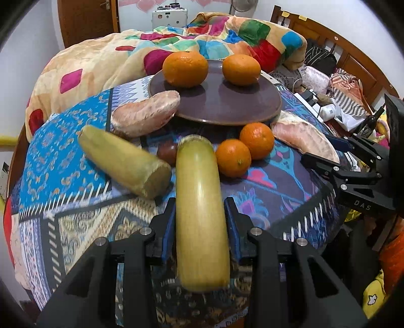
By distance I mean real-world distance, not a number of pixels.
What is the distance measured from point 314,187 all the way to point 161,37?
3.076 feet

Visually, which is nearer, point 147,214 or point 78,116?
point 147,214

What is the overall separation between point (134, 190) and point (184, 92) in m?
0.156

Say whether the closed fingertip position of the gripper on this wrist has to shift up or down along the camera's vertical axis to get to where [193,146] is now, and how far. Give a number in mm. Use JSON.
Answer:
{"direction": "up", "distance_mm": 48}

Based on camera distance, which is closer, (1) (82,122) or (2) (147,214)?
(2) (147,214)

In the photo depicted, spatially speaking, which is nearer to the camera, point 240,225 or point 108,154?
point 240,225

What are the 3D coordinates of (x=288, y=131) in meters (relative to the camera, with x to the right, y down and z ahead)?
(0.108, -0.039, 0.170)

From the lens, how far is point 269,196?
13.3cm

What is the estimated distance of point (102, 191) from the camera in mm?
127

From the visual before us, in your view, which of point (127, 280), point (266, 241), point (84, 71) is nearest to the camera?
point (127, 280)

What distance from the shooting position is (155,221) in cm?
8.8

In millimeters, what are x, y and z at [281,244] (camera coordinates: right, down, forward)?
(43, 45, 69)

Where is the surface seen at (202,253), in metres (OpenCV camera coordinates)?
(0.000, 0.053, 0.079)

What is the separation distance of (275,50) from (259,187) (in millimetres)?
607

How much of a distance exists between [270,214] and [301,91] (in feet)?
2.682

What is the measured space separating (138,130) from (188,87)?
4.22 inches

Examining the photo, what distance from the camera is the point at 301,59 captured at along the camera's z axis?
517mm

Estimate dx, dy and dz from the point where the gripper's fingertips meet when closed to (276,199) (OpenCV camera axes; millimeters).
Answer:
(70, 0, 1)

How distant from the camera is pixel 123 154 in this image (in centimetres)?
11.1

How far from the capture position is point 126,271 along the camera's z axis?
0.156ft

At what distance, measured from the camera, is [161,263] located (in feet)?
0.210

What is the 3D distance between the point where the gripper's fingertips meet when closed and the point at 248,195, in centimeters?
4.3

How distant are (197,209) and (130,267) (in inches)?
2.11

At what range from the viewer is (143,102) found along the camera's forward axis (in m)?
0.152

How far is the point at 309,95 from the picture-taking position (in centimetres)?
52.9

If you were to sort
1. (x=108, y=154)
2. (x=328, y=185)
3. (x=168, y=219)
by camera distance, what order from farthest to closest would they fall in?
(x=328, y=185) > (x=108, y=154) > (x=168, y=219)

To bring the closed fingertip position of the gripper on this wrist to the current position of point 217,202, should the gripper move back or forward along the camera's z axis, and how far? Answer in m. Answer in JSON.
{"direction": "back", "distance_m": 0.032}
